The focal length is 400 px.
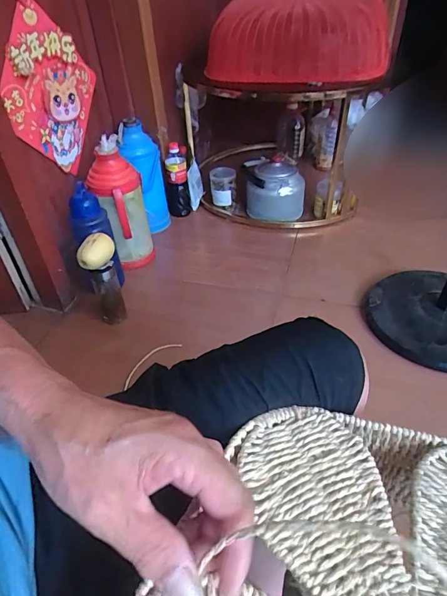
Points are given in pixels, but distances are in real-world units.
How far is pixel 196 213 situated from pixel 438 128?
2.671ft

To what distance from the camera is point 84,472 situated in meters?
0.21

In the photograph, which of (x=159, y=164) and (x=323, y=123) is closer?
(x=159, y=164)

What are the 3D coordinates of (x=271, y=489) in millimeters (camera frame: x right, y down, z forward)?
(36, 145, 300)

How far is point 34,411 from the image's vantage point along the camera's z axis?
9.31 inches

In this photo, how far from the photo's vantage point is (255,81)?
3.817 feet

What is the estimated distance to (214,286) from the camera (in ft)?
3.96

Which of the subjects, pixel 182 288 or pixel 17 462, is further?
pixel 182 288

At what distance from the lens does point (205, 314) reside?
3.781 ft

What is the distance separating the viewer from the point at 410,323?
100.4cm

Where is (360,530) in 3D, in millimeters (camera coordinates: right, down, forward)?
(97, 164, 280)

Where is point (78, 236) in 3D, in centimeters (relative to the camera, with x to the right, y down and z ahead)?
(-37.8, -16.1, 103.5)

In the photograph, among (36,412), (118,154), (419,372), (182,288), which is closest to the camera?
(36,412)

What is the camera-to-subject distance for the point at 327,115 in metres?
1.71

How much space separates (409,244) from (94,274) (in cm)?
93.1

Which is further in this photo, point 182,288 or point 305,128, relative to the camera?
point 305,128

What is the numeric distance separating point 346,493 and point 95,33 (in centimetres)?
123.7

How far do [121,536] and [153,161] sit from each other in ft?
4.04

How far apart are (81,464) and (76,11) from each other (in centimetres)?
121.5

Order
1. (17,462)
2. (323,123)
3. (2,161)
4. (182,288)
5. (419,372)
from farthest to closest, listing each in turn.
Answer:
1. (323,123)
2. (182,288)
3. (419,372)
4. (2,161)
5. (17,462)

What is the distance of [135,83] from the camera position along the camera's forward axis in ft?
3.81

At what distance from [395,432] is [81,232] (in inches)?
35.77

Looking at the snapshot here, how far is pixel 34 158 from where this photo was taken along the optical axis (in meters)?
1.01
